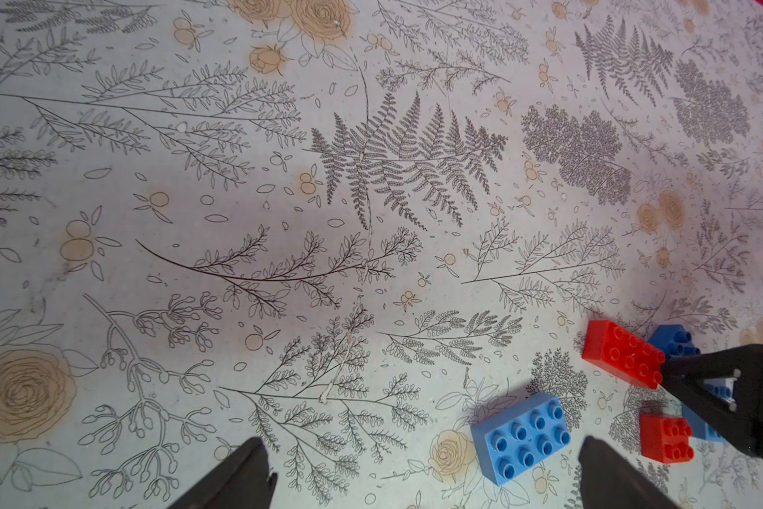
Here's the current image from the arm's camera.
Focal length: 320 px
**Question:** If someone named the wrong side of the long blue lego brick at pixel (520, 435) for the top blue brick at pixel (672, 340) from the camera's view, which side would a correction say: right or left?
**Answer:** Right

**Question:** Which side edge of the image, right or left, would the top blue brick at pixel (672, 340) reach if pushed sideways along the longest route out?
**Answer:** Left

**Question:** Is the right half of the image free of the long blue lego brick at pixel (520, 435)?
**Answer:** No

